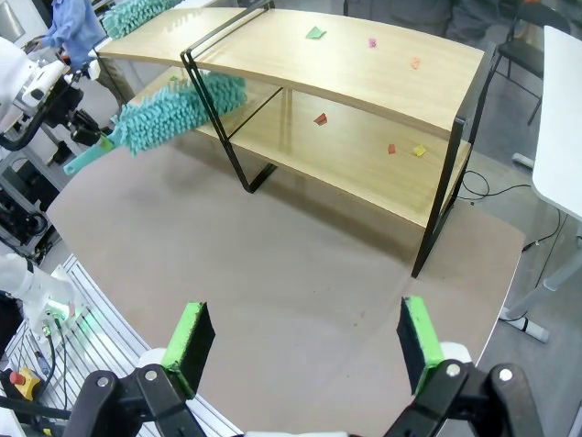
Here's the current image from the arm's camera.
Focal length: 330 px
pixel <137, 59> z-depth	22 inches
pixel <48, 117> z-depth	18 inches
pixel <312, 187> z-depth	28 inches
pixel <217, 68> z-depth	17 inches
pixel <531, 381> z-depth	42 inches
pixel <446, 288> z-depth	21 inches
